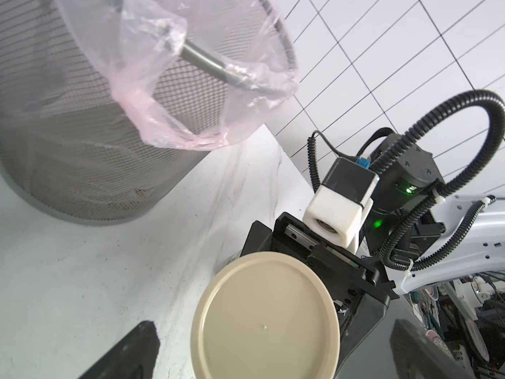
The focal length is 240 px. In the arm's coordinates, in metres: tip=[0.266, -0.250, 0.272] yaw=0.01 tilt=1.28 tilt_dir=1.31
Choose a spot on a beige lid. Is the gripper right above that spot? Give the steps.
Beige lid: at (265, 332)
Where the gripper would land: (199, 352)
Offset right in the image ≈ 0.025 m
Offset up in the image ≈ 0.008 m
Image right, in the arm's axes = (cos(yaw), sin(yaw)) = (cos(0.01), sin(0.01)) = (1.000, 0.010)
Image up, in the arm's axes = (-sin(yaw), cos(yaw)) = (-0.010, 1.000)
Move = offset right × image right + offset up × image up = 0.025 × (1.000, 0.010) + 0.008 × (-0.010, 1.000) = (0.025, 0.008) m
New position = tip + move = (0.266, -0.250) + (0.025, 0.008) = (0.291, -0.242) m
Length of the move = √(0.025² + 0.008²) = 0.026 m
Lined up (within 0.02 m)? 0.026 ≥ 0.02, so no
